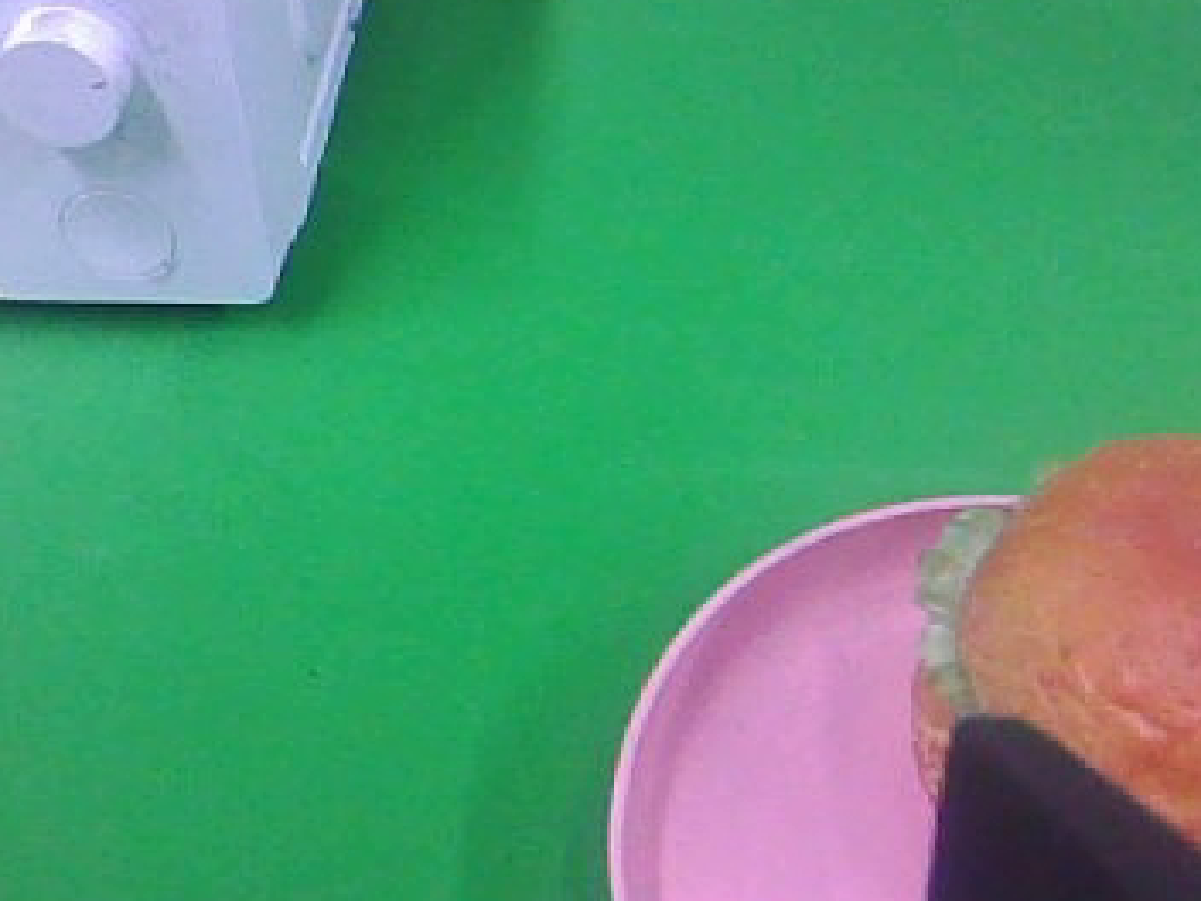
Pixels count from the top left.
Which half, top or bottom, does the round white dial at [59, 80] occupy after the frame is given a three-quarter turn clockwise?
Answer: Bottom.
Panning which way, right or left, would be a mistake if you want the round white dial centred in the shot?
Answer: Right.
